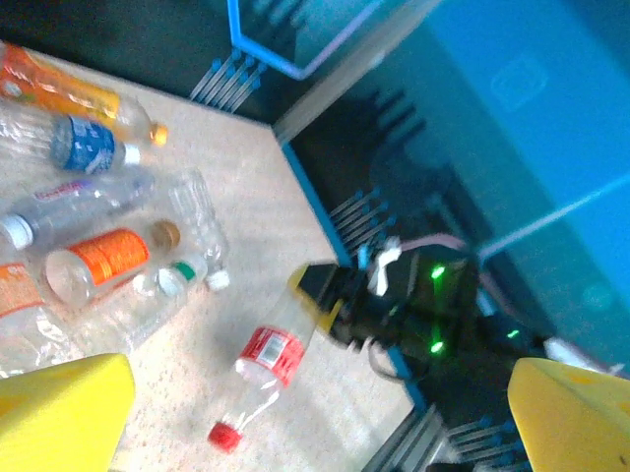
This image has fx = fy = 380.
* **the point at (310, 147) observed depth:** 37.6 inches
* **the point at (91, 182) vs the point at (527, 388) closest:** the point at (527, 388)
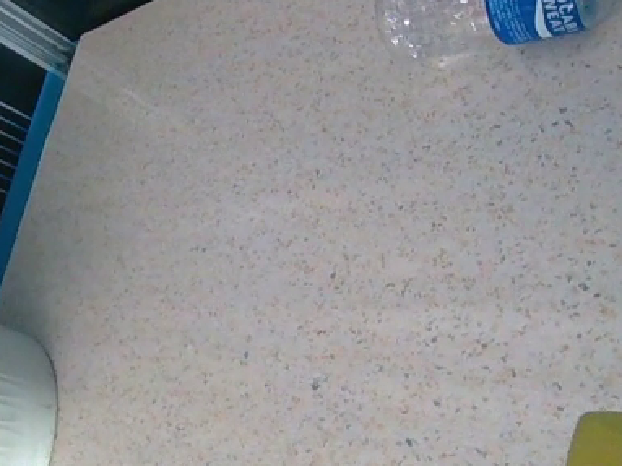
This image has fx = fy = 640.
* **the point at (616, 343) observed depth:** 12.6 inches
* **the point at (431, 88) vs the point at (475, 351) closest:** the point at (475, 351)
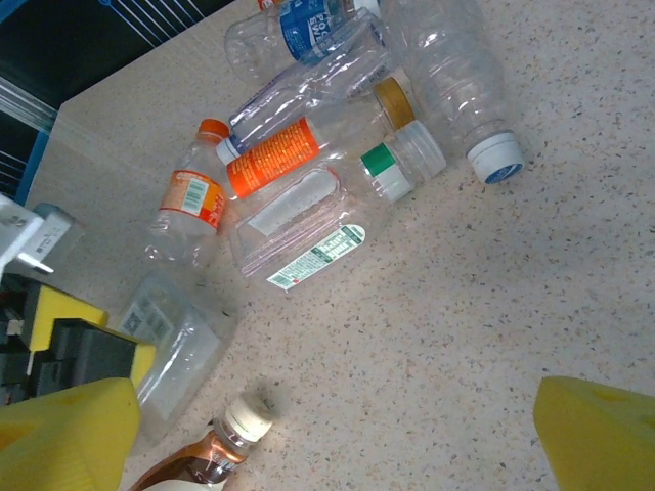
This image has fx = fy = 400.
* **the point at (342, 205) observed depth:** 10.7 inches
* **the point at (511, 415) vs the point at (476, 244) closest:** the point at (511, 415)
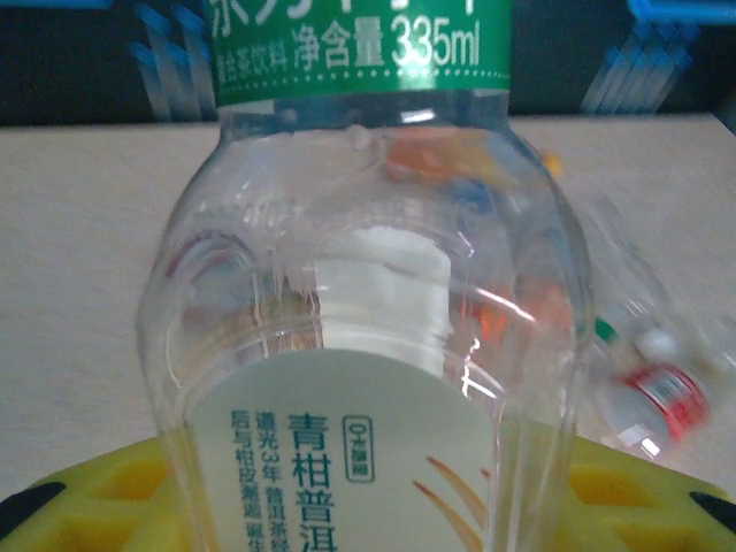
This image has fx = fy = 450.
* **the point at (153, 252) observed depth:** 17.6 inches
* **the point at (607, 309) vs the point at (69, 395) closest:** the point at (69, 395)
